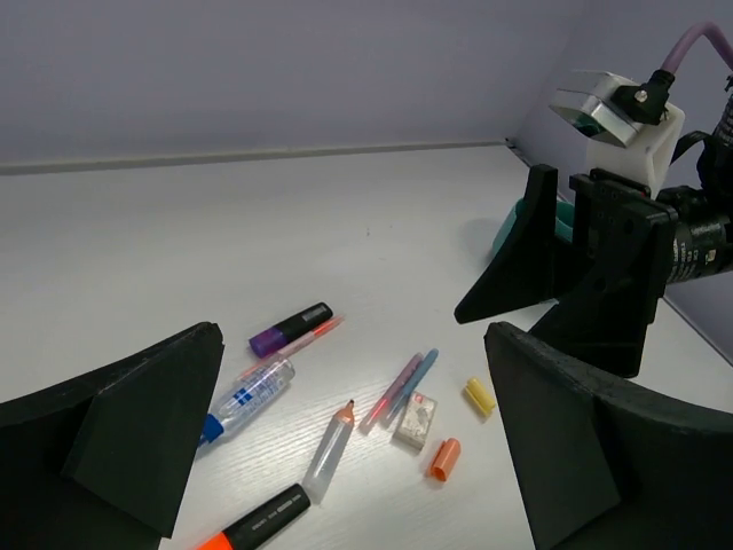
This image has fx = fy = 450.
### What distance is the purple marker @ 273,338 from the robot's fingertips?
~13.6 in

### Which is closer to the hand's fingertips, the orange stub @ 441,466 or the orange highlighter @ 250,532?
the orange highlighter

